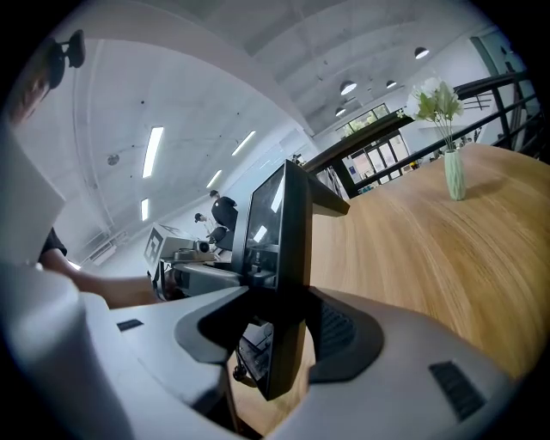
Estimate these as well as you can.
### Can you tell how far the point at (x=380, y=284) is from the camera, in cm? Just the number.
20.1

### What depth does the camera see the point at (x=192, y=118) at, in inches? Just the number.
89.9

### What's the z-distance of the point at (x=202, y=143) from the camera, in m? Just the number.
3.375

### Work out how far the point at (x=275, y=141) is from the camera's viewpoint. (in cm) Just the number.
441.0

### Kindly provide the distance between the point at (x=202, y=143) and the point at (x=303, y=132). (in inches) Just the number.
137.7

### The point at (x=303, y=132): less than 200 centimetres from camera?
No

